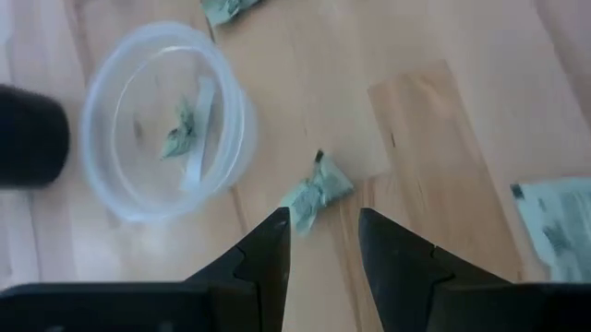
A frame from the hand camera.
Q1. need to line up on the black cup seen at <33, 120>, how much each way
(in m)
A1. Left: 0.220 m, up: 0.011 m.

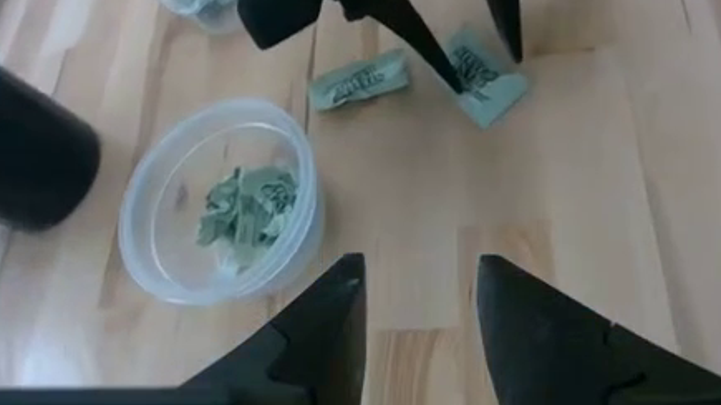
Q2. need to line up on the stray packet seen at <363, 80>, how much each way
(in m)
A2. Left: 0.017 m, up: 0.005 m.

